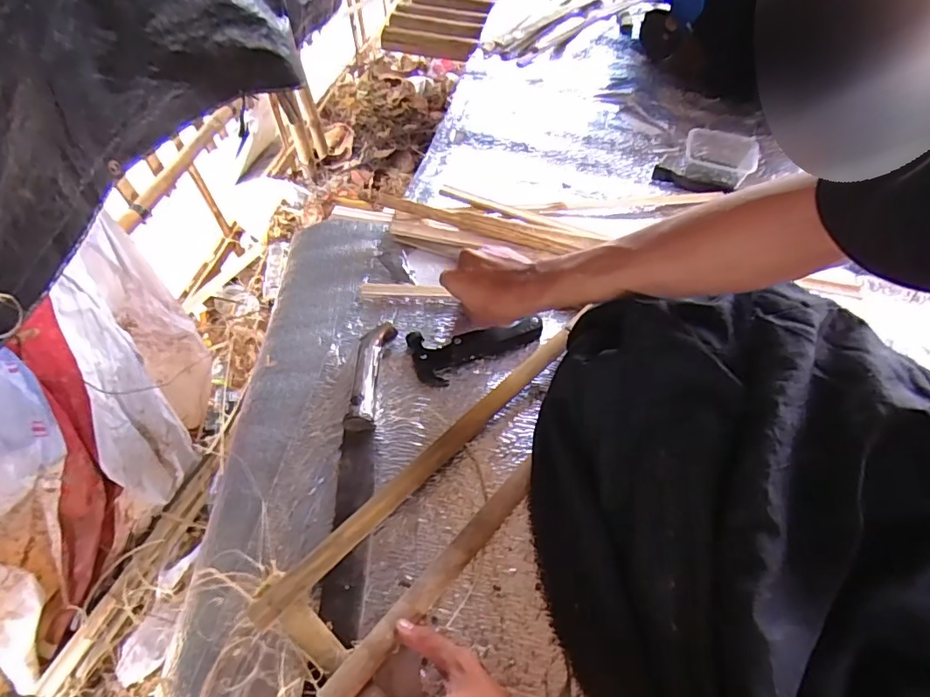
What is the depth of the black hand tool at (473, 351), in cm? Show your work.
Opposite edges: (407, 350), (541, 334)
Physical size across the view: about 15.4 cm
Size in pixels = sqrt((541 - 407)^2 + (350 - 334)^2) = 135 px
Focal length: about 500 px
Depth = focal length * physical size / size in pixels = 500 * 15.4 / 135 = 57.0 cm
